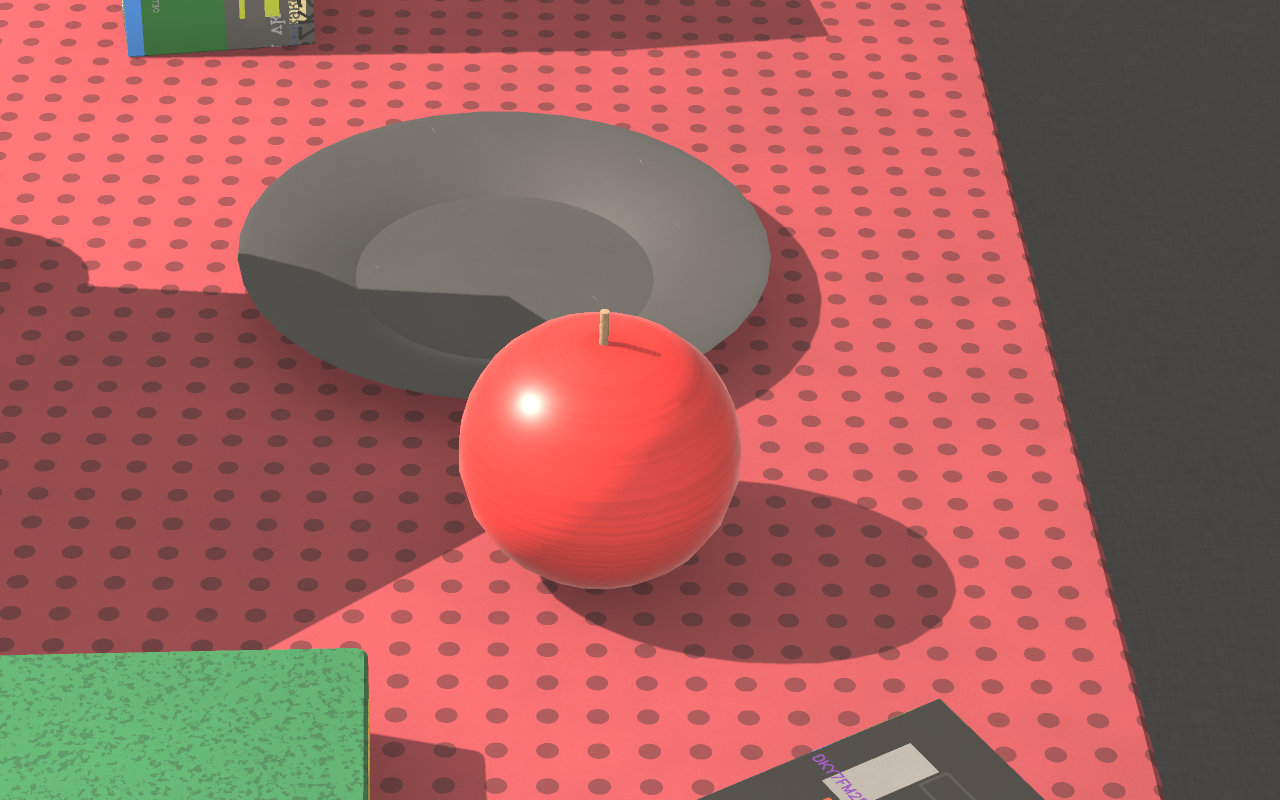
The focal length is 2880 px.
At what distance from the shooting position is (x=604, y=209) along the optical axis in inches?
37.28

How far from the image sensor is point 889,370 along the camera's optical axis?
34.93 inches

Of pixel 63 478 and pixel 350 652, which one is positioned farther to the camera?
pixel 63 478

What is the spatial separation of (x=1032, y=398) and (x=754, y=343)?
0.088 m

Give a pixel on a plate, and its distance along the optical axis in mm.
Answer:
(494, 243), 930 mm

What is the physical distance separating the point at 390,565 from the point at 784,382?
147 millimetres

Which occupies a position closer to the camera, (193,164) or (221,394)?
(221,394)

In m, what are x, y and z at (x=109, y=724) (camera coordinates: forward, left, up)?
(0.702, 0.129, -0.079)

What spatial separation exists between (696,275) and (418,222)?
0.318 ft

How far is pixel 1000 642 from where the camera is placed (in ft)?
2.574

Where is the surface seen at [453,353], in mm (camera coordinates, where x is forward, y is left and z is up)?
(879, 57, 14)

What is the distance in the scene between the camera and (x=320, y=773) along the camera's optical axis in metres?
0.691

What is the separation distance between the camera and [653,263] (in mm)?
923

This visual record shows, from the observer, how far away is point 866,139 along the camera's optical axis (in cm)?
100.0

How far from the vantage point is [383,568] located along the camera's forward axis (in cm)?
80.1

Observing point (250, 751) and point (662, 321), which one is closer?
point (250, 751)

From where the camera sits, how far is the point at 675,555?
772 millimetres

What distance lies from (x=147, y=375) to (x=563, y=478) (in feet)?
0.582
